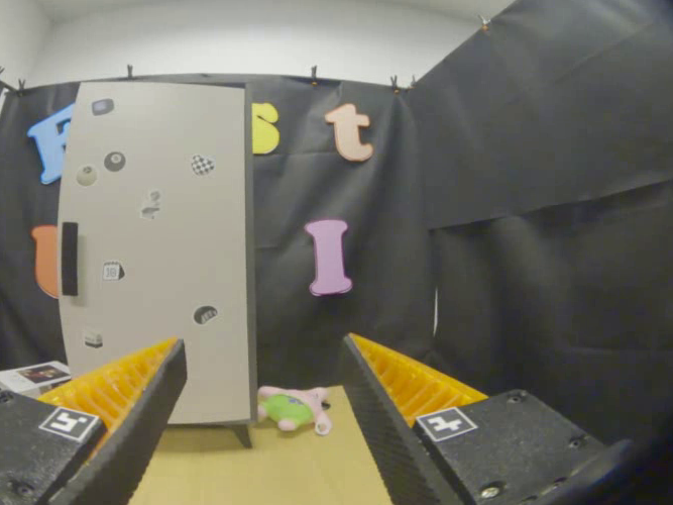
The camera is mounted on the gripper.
please estimate depth for the cabinet at (x=155, y=250)
[cm] Reply in plain English.
Answer:
Its depth is about 51.7 cm.
Does the plush toy at (x=295, y=408) lie farther from the camera than pixel (x=268, y=87)?
Answer:
No.
How far is the plush toy at (x=295, y=408) from the cabinet at (x=155, y=250), in cm? Reply in plain English.
Answer:
That's roughly 52.3 cm.
So how far away from us is pixel (x=422, y=9) in this picture, in cm? Reply in plain English.
Answer:
It's about 160.0 cm away.
I want to know how far pixel (x=421, y=318) is from the camera. [cm] Reply in plain English.
Answer:
I'd estimate 124.1 cm.
Need depth of pixel (x=29, y=111) from the camera. [cm] Reply in plain English.
Answer:
Estimated at 77.5 cm.
Estimate how far from the lens pixel (x=351, y=423) is. [cm] Reply in plain English.
Answer:
Somewhere near 73.4 cm.
